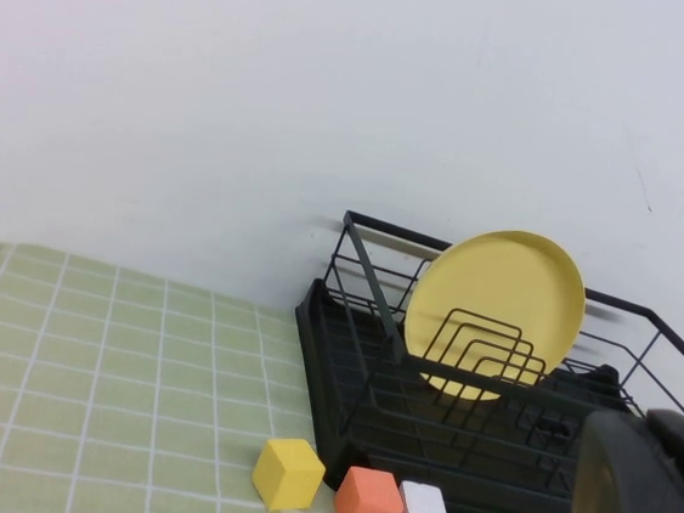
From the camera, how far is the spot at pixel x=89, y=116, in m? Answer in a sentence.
The distance between the lens and the spot at pixel x=89, y=116 is 0.740 m.
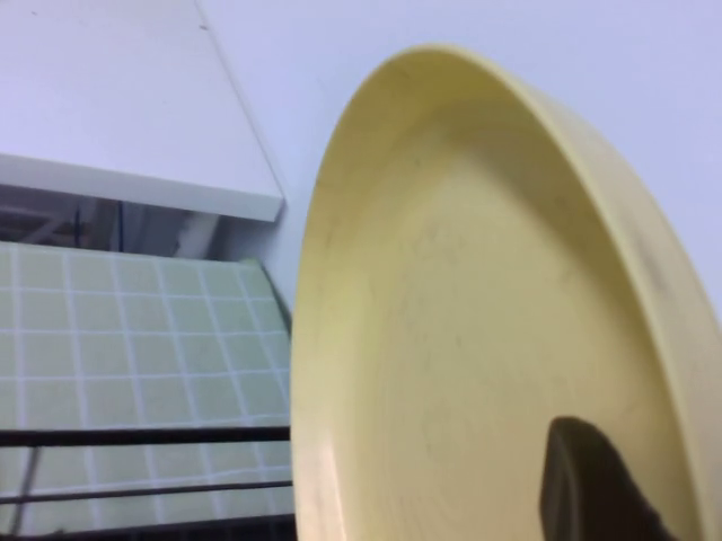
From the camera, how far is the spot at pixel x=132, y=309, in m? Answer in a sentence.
The distance between the lens and the spot at pixel x=132, y=309 is 0.573 m.
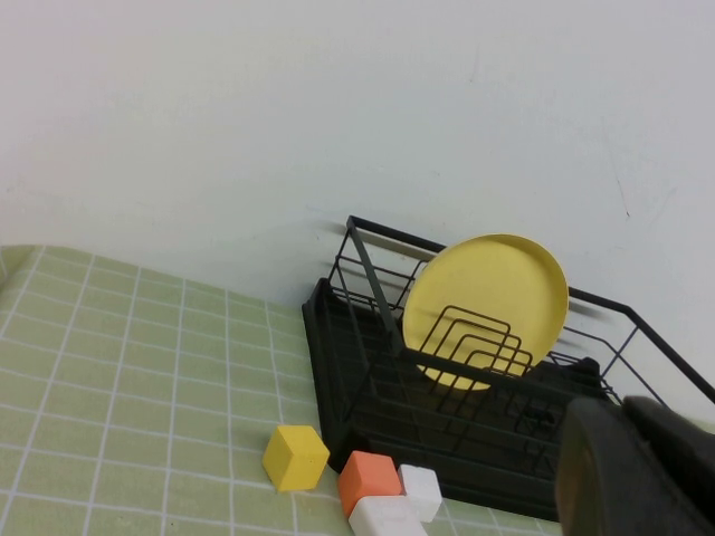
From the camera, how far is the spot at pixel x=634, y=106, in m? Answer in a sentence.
The distance between the lens and the spot at pixel x=634, y=106 is 0.819 m.
